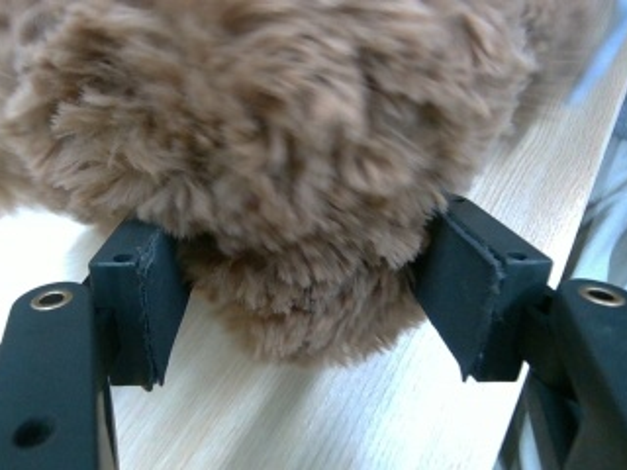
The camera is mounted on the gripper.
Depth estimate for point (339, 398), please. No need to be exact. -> 15 cm.
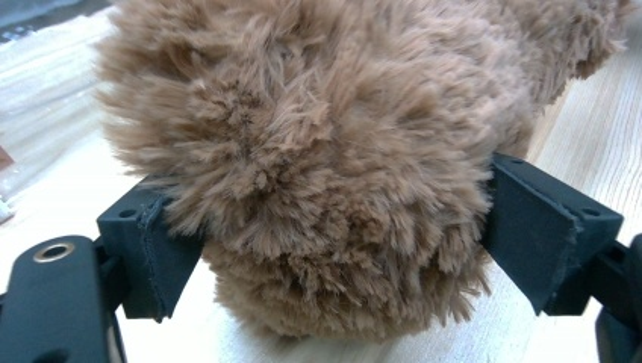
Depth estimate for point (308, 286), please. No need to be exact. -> 9 cm.
